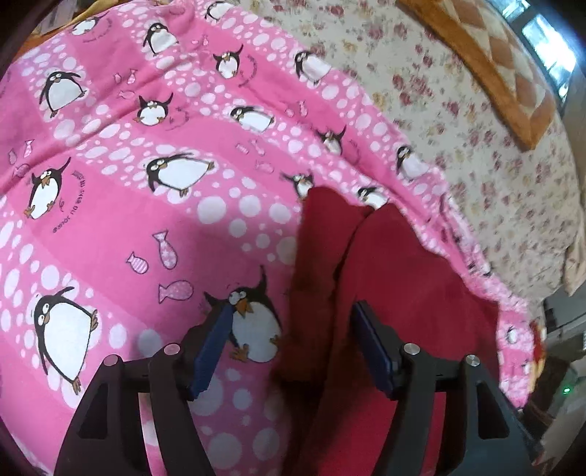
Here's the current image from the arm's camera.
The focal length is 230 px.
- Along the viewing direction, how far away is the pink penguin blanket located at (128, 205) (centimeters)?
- 12 centimeters
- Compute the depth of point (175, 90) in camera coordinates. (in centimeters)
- 19 centimeters
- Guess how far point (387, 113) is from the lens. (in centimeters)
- 27 centimeters
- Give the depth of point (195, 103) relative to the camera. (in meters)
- 0.21 meters
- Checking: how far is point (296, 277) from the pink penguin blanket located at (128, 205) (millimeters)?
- 124 millimeters
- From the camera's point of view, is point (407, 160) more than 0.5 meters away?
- no
